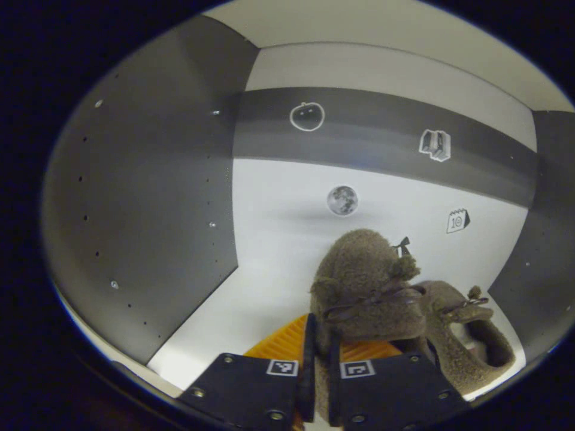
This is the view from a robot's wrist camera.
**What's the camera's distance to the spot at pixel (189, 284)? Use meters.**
Roughly 0.21 m from the viewpoint.

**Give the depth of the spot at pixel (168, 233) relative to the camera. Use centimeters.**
I'd estimate 18 cm.

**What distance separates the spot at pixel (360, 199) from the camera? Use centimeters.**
Close to 23 cm.

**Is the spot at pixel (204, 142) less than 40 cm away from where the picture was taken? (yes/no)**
yes

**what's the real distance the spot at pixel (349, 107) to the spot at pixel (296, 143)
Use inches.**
It comes to 3 in.

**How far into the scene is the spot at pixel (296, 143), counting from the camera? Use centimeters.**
Maybe 23 cm.

